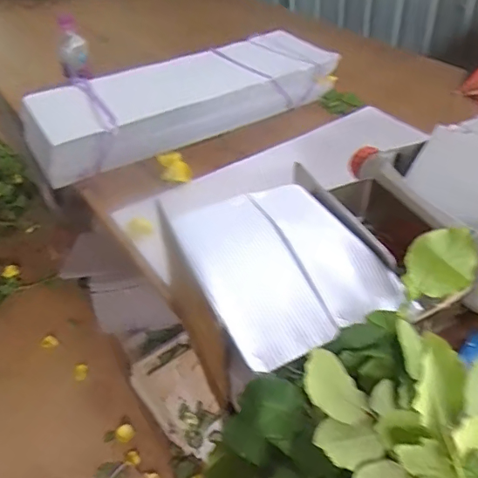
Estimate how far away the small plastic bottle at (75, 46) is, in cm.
91.4
